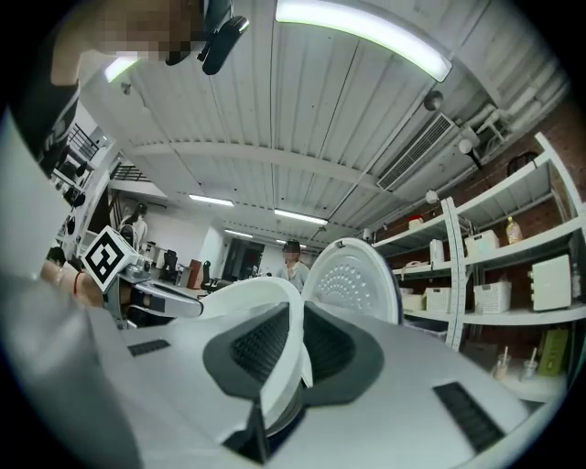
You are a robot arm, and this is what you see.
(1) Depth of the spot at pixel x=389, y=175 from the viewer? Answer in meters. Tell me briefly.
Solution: The depth of the spot at pixel x=389, y=175 is 1.561 m.
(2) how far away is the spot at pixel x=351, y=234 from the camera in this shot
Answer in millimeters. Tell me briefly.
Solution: The depth of the spot at pixel x=351, y=234 is 4289 mm.
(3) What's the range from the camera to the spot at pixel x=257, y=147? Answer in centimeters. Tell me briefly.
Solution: The camera is separated from the spot at pixel x=257, y=147 by 183.0 cm.
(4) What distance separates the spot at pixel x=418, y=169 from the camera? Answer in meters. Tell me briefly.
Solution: The spot at pixel x=418, y=169 lies at roughly 1.265 m from the camera.
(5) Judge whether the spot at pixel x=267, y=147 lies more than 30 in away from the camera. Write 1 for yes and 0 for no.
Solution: 1
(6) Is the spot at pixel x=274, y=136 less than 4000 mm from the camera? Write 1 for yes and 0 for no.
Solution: 1
